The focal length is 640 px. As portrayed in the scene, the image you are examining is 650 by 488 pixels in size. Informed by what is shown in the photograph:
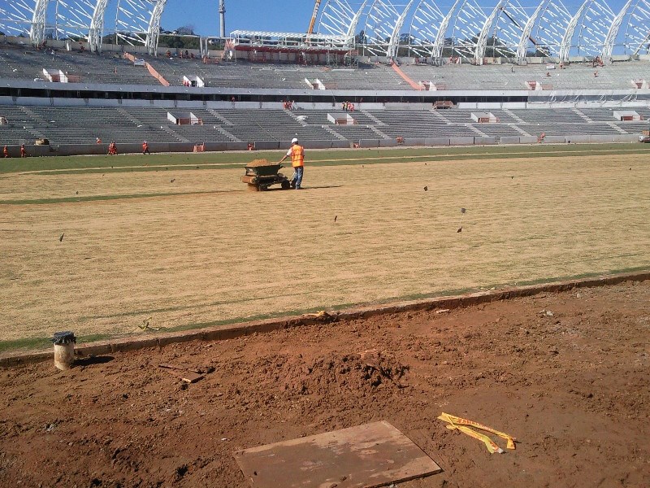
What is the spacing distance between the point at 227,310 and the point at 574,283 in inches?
183

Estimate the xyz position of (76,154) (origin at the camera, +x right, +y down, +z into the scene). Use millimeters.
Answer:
(-17916, -6480, 45906)

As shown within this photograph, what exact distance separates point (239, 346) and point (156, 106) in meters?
62.4

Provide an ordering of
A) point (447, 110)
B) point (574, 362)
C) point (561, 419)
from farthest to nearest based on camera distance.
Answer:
1. point (447, 110)
2. point (574, 362)
3. point (561, 419)

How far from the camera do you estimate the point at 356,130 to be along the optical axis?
6556cm

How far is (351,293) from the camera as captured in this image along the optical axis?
8.40 meters

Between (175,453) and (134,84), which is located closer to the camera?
(175,453)

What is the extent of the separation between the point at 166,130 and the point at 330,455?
184 feet

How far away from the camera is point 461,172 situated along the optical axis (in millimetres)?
27297

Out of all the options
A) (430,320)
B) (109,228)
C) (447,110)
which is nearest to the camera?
(430,320)

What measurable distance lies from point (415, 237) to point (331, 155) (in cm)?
3226

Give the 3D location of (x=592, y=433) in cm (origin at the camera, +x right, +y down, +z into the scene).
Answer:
(203, 143, 481)

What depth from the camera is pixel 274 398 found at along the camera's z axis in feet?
17.7

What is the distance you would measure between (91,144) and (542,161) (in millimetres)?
32464

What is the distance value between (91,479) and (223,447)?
2.97 ft

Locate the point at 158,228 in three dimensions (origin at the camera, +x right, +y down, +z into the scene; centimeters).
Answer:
(-355, -34, 1353)

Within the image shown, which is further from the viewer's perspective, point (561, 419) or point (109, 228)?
point (109, 228)

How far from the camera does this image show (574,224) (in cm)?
1338

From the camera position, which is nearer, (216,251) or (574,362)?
(574,362)

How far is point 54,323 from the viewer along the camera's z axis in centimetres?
716

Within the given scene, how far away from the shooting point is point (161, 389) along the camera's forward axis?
552cm

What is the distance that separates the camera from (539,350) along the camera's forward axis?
6410 mm

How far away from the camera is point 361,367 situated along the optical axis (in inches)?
229
